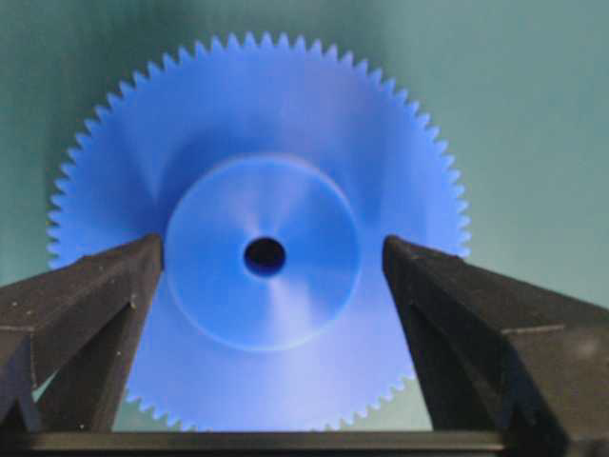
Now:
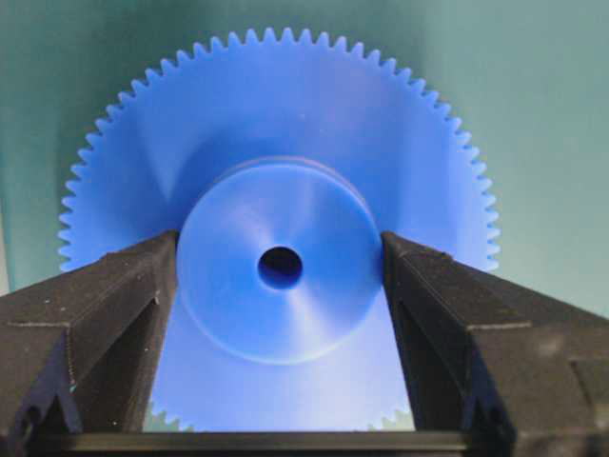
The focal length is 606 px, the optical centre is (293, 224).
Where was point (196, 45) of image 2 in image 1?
[181, 48]
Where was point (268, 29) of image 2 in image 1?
[248, 33]
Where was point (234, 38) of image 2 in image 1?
[217, 42]
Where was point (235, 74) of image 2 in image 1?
[217, 73]
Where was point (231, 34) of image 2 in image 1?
[214, 38]
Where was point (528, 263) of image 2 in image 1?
[499, 254]
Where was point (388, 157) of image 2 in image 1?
[362, 149]
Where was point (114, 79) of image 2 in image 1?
[101, 83]
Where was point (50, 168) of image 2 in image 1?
[40, 169]
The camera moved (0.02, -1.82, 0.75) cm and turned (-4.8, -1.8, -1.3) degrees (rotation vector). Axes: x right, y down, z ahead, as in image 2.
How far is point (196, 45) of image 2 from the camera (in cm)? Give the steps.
In image 1: (181, 48)
Lens distortion: small
Without the rotation = (181, 48) rotated by (4.8, 1.8, 1.3) degrees = (202, -10)
Shift in y = -10 - 45 = -55 px
Pixels from centre = -10 - 224 = -234 px
Depth = (focal length * move down - pixels from centre * move ahead) / shift = (606 * (-1.82) - (-234) * 0.75) / (-55) = (-1102.92 - (-175.5)) / (-55) = -927.42 / (-55) = 16.9 cm
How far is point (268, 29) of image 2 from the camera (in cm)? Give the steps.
In image 1: (248, 33)
Lens distortion: small
Without the rotation = (248, 33) rotated by (4.8, 1.8, 1.3) degrees = (271, -25)
Shift in y = -25 - 29 = -54 px
Pixels from centre = -25 - 224 = -249 px
Depth = (focal length * move down - pixels from centre * move ahead) / shift = (606 * (-1.82) - (-249) * 0.75) / (-54) = (-1102.92 - (-186.75)) / (-54) = -916.17 / (-54) = 17.0 cm
